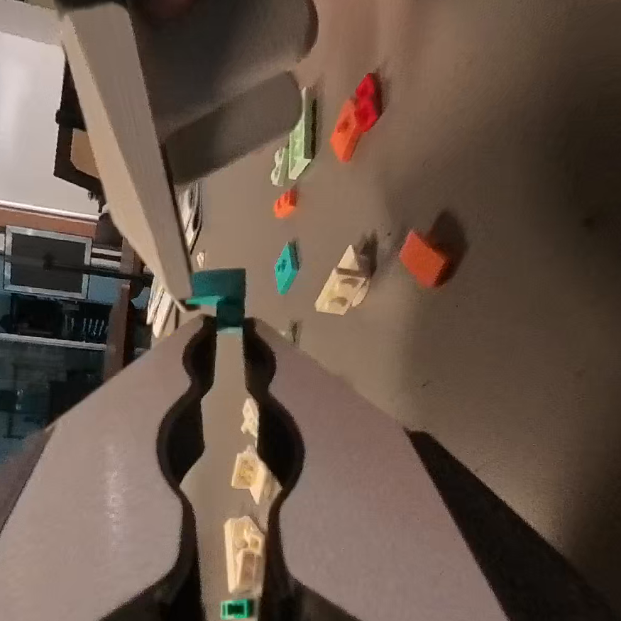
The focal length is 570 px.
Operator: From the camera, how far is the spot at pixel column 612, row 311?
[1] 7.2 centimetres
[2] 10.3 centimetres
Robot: [2]
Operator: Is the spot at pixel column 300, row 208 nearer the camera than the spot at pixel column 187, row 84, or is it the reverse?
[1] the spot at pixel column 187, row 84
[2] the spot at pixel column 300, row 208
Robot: [1]
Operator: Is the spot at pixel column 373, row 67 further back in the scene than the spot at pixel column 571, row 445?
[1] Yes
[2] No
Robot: [1]
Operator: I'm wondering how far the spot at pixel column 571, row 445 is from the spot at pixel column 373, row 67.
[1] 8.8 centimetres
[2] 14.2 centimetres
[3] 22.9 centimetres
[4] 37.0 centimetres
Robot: [2]
